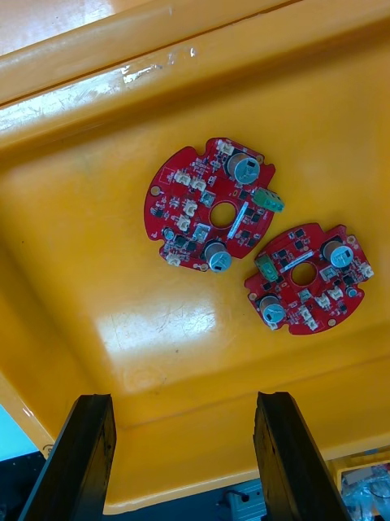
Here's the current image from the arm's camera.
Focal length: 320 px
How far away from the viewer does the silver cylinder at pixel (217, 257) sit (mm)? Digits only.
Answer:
215
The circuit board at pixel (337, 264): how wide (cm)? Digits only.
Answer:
9.1
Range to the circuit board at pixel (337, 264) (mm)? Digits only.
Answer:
223
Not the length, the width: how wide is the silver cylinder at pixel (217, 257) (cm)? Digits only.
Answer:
1.5
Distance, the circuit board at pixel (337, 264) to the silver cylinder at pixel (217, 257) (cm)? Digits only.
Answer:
8.6
